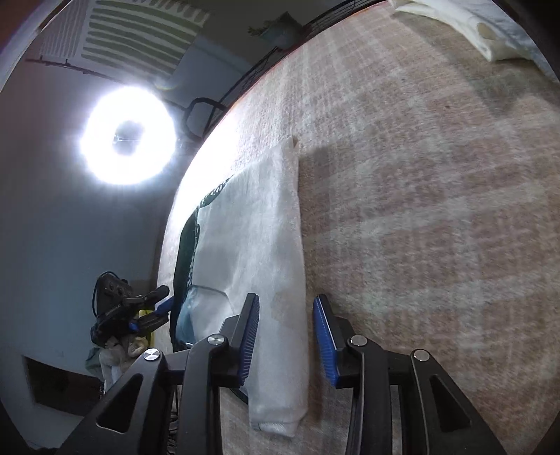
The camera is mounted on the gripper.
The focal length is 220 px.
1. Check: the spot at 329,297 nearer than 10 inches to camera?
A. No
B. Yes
B
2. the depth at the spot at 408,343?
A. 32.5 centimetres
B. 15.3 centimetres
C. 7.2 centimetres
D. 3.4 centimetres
C
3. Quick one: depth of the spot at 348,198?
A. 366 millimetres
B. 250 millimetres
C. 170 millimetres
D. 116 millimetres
D
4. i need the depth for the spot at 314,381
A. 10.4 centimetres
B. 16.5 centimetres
A
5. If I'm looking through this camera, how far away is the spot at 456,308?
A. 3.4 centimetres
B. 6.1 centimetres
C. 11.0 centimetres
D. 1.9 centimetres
B
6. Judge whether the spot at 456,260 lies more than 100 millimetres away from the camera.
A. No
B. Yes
A
